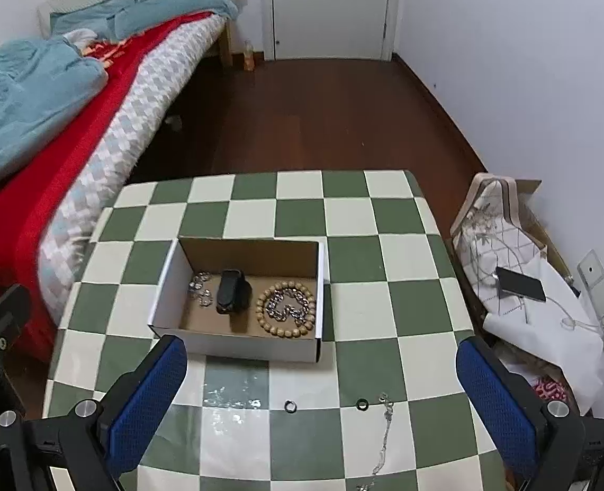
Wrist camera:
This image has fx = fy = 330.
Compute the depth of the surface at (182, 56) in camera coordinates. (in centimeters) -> 106.5 centimeters
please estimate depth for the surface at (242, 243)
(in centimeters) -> 38.8 centimeters
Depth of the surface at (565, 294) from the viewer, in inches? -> 25.4 inches
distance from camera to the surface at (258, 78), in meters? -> 1.916 meters
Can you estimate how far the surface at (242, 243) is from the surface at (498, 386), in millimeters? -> 340 millimeters
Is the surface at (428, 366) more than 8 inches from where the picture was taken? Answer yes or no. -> Yes
